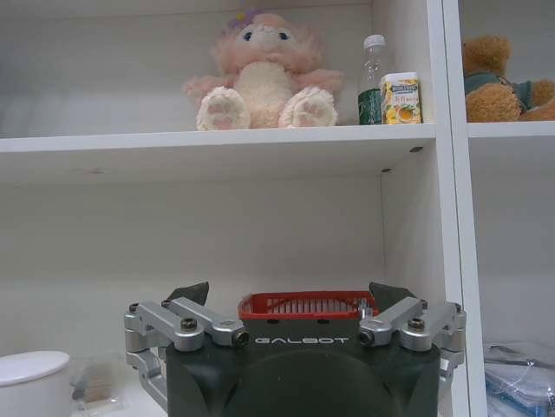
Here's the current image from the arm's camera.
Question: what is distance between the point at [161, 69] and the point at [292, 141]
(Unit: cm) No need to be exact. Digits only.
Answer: 41

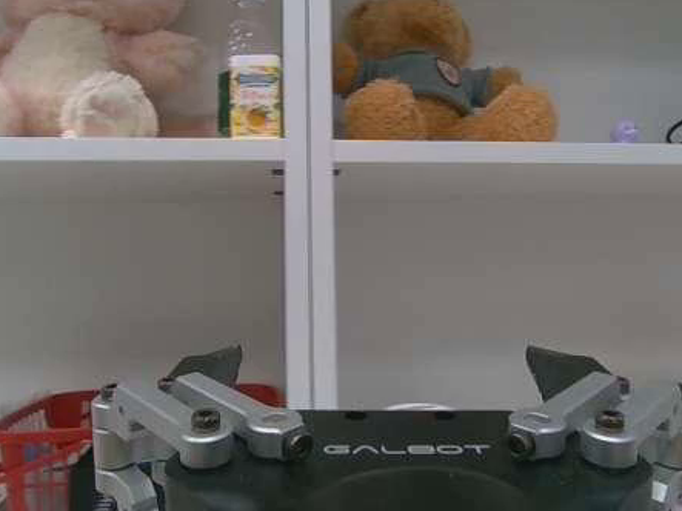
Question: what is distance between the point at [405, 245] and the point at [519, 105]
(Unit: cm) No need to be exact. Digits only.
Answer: 24

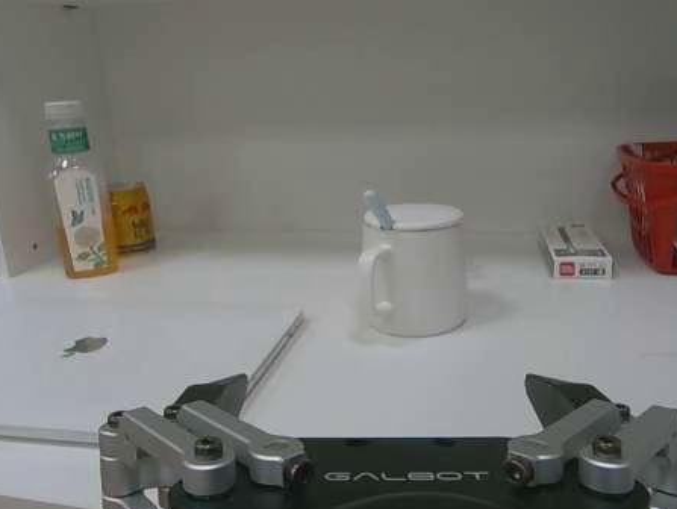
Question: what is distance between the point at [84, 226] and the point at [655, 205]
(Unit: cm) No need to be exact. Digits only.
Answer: 61

